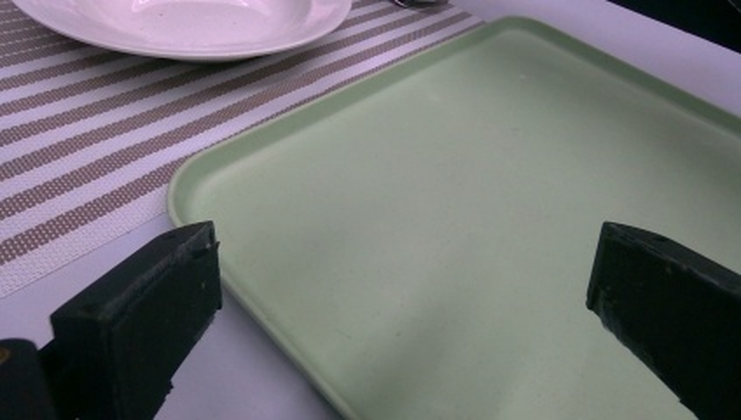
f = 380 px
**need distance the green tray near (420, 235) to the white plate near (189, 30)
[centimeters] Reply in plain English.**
roughly 22.3 cm

